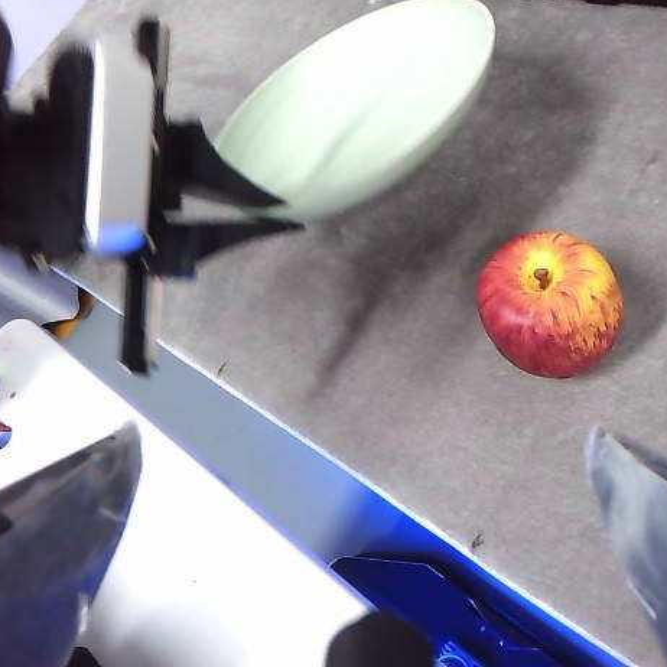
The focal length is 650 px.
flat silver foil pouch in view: NO
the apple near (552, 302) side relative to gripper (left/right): right
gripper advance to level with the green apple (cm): No green apple in view
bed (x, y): Can't see any bed
